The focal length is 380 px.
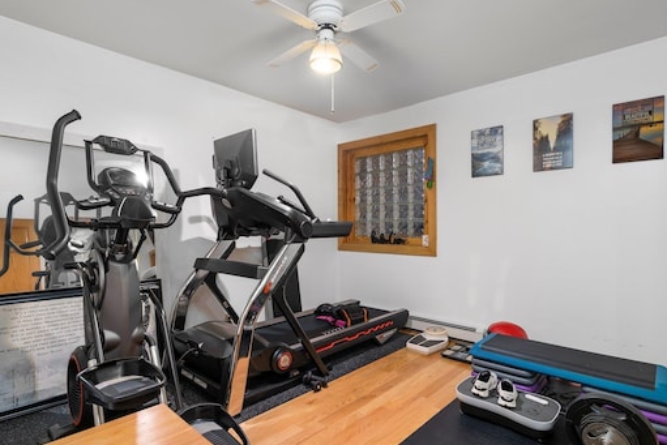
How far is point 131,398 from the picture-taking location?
128 centimetres

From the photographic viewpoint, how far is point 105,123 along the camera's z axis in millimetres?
2749

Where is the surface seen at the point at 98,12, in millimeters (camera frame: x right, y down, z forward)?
(-1380, -1236, 2308)

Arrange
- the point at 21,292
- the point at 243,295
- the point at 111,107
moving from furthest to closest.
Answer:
the point at 243,295, the point at 111,107, the point at 21,292

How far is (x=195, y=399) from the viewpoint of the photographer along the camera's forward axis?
237 cm

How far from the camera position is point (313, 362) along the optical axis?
2.71 meters

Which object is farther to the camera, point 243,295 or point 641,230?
point 243,295

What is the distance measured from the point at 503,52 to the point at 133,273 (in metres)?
2.81

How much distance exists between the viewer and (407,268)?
3974 mm

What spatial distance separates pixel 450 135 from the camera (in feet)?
12.0

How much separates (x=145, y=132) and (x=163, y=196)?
50 cm

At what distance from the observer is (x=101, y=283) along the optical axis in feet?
5.92

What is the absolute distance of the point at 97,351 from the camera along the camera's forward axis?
1.69 m

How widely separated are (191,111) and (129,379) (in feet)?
7.85

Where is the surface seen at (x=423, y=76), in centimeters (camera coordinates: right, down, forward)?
(76, -122, 319)

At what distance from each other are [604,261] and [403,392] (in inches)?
70.5

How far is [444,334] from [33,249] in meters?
3.10

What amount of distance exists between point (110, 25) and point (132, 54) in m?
0.40

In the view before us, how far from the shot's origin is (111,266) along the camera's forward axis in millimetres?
1818

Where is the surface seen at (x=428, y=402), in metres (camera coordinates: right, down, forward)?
(0.59, 1.11, 2.30)

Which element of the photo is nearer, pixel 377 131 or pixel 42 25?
pixel 42 25

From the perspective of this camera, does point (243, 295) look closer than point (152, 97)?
No

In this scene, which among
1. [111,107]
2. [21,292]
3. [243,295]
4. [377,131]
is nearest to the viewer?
[21,292]
